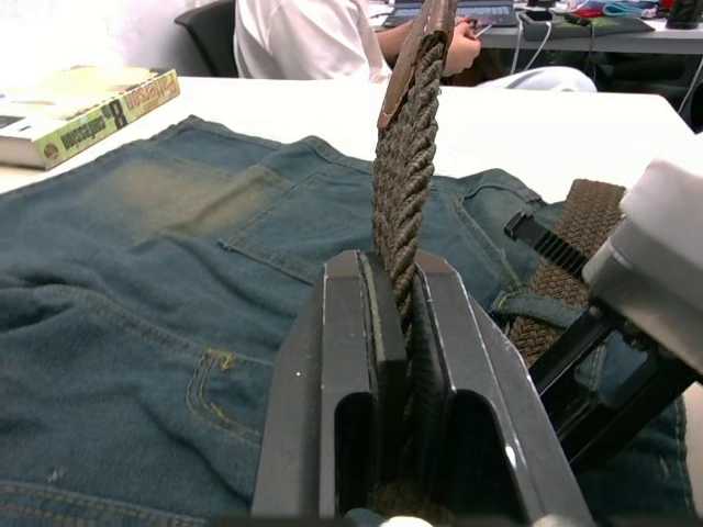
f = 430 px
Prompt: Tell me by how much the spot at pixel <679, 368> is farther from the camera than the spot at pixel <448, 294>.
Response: ~0.051 metres

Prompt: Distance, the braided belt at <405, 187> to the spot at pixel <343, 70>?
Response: ~0.794 metres

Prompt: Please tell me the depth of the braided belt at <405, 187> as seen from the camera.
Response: ~0.077 metres

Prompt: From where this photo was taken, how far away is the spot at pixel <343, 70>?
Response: ~0.795 metres

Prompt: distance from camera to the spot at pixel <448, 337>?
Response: ~0.062 metres

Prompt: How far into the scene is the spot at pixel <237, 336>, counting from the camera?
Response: ~0.241 metres

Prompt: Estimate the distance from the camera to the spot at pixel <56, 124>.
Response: ~0.457 metres

